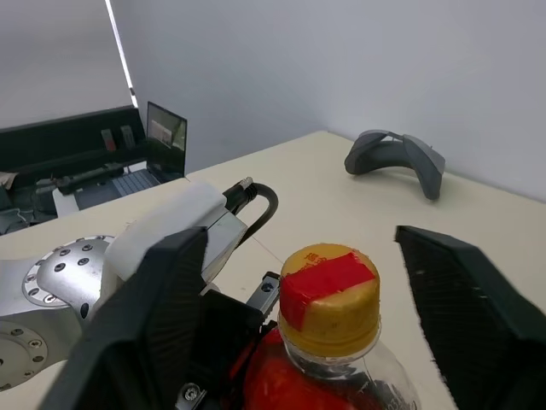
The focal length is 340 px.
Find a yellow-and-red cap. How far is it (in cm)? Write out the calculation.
Pixel: (328, 316)
Opposite edges: (329, 244), (329, 356)
Size in pixels = 356 - 244 = 112 px
Real size: about 2.9 cm
Distance = focal length * real size / size in pixels = 340 * 2.9 / 112 = 8.8 cm
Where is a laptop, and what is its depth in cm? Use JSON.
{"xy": [167, 127], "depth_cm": 85.7}
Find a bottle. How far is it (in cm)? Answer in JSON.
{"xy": [325, 359], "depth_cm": 8.7}
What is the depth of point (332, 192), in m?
0.57
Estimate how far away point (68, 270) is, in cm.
17.6
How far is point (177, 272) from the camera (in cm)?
7.3
